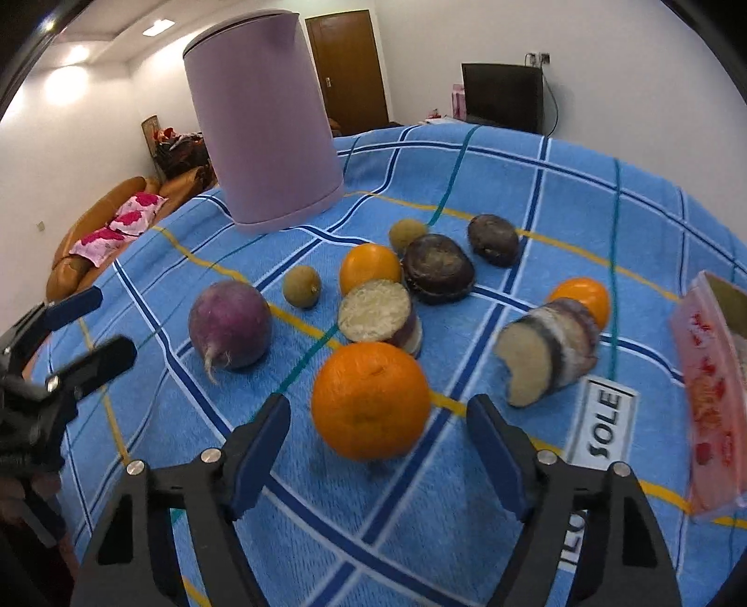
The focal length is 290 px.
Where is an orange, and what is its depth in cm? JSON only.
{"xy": [369, 395], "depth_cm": 9.5}
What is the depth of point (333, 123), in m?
2.695
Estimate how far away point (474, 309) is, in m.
0.162
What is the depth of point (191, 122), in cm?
255.0
